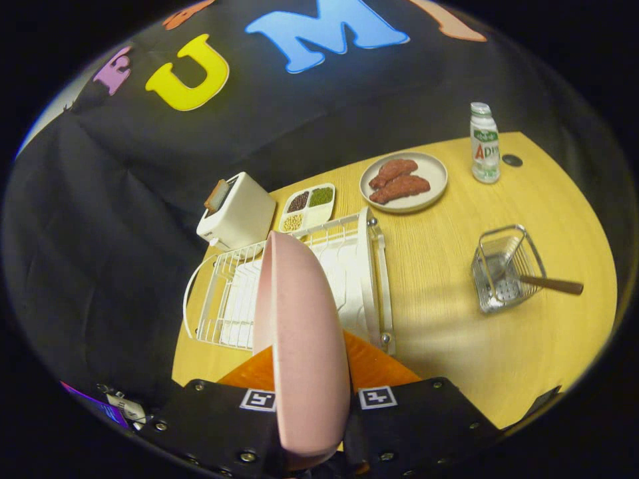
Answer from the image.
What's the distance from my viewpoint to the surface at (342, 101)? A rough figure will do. 495 millimetres.
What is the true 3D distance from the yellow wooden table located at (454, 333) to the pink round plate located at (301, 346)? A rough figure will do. 280 millimetres.
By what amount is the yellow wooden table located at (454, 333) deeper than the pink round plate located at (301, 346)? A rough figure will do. 165 millimetres.
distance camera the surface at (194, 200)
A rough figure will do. 860 millimetres.
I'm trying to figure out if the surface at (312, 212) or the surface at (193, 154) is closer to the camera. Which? The surface at (312, 212).
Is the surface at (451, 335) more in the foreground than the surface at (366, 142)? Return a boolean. True
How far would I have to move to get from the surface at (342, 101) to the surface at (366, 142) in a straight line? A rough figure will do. 168 millimetres.
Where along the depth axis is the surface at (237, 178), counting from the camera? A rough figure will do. 578 millimetres.
